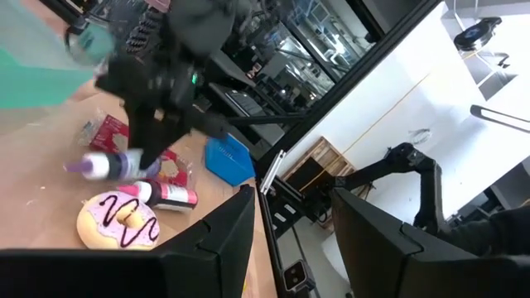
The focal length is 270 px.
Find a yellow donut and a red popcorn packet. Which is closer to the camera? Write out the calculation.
Yellow donut: at (118, 226), depth ≈ 27.0 cm
Red popcorn packet: at (105, 132), depth ≈ 39.6 cm
Depths: 27.0 < 39.6
Closer: yellow donut
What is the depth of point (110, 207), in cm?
27.9
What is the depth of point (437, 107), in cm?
330.0
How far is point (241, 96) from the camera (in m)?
1.228
